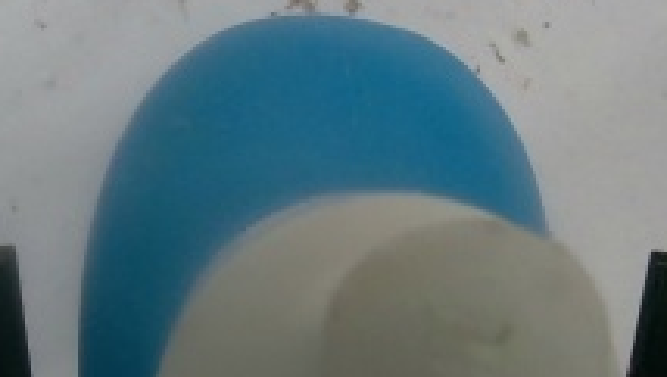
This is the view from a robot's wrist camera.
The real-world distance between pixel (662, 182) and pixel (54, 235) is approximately 21.4 centimeters.
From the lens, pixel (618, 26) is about 25.1 centimeters away.
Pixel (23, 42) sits 21.4 centimeters from the camera.
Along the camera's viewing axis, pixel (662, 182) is 25.6 centimeters out.
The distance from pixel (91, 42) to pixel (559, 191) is 16.9 centimeters.
